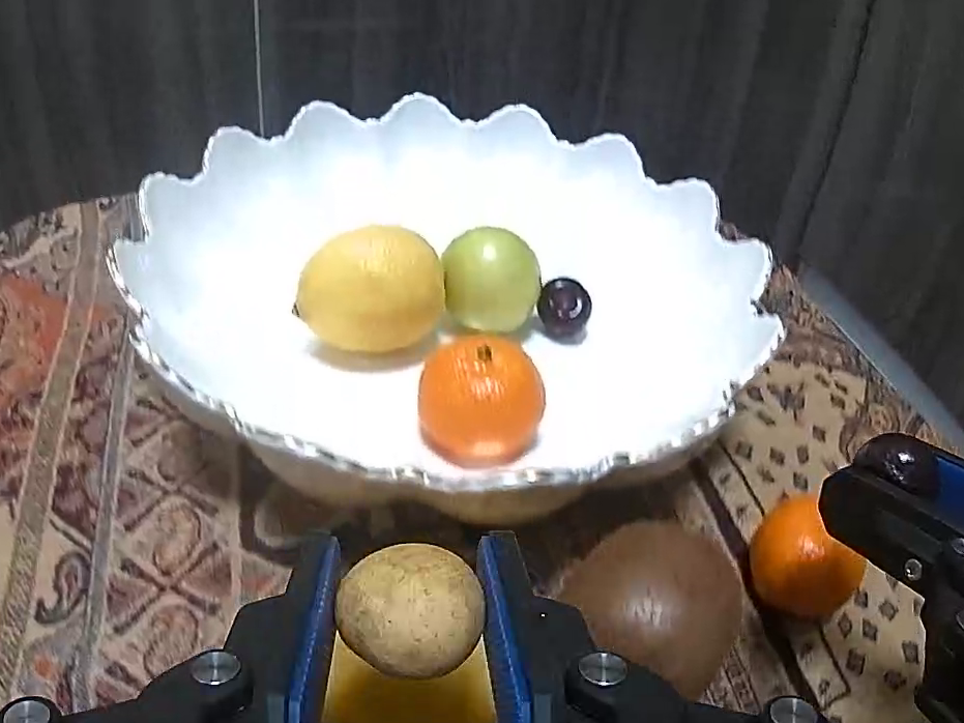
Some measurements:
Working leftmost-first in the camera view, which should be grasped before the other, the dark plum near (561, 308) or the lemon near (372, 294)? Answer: The lemon
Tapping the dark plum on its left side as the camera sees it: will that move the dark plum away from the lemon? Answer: Yes
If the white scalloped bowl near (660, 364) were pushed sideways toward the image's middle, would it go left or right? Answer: Left
